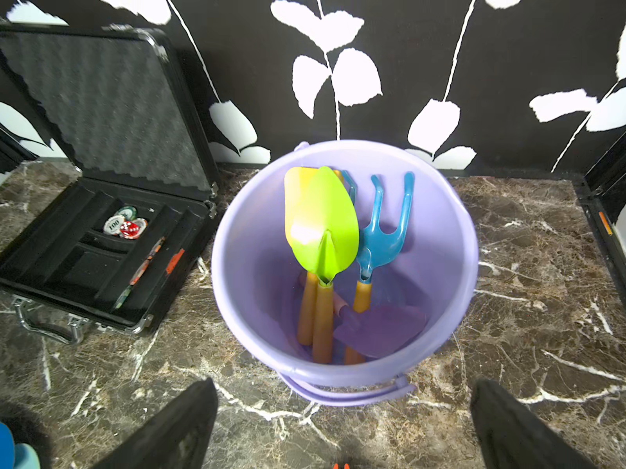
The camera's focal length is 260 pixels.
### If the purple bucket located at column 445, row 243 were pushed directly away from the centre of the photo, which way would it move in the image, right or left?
right

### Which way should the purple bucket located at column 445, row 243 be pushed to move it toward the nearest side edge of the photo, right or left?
right

